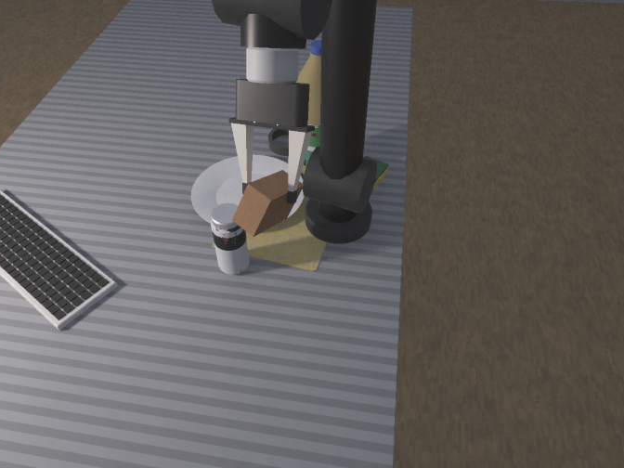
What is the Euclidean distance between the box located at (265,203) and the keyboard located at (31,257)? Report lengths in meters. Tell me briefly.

It comes to 0.62 m.

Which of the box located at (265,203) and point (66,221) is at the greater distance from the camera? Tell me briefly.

The farther one is point (66,221).

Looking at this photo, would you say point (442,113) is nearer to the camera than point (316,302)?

No

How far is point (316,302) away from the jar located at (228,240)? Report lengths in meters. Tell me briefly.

Around 0.20 m.

